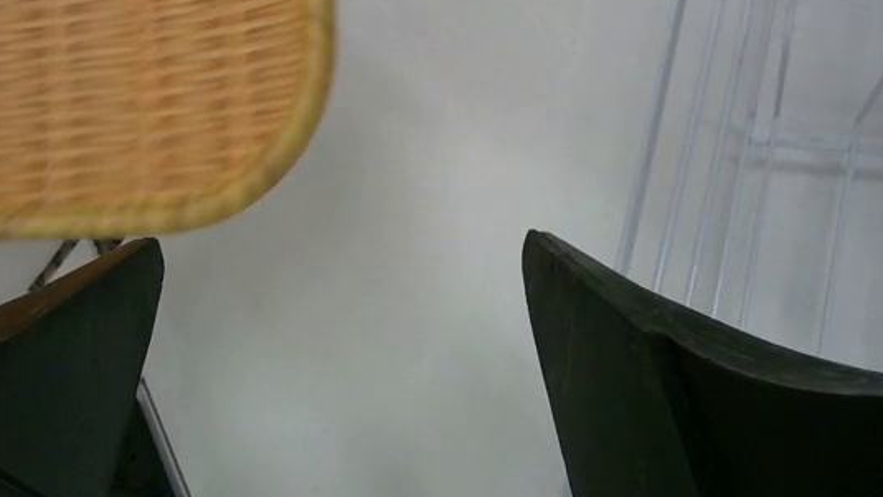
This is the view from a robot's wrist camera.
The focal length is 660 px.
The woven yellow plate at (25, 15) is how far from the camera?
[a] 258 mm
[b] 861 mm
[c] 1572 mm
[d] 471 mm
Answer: a
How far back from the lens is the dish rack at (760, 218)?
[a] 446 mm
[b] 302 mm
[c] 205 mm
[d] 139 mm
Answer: b
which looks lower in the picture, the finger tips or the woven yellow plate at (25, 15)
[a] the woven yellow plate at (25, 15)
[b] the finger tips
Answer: b
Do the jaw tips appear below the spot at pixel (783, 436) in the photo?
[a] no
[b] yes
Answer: a
